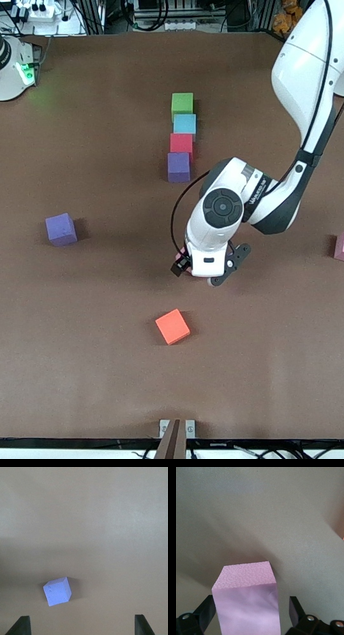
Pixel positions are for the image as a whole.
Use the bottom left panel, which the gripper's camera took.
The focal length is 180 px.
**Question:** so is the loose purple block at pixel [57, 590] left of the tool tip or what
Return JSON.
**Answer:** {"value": true}

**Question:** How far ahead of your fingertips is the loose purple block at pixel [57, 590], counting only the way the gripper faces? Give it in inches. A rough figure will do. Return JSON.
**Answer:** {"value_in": 13}

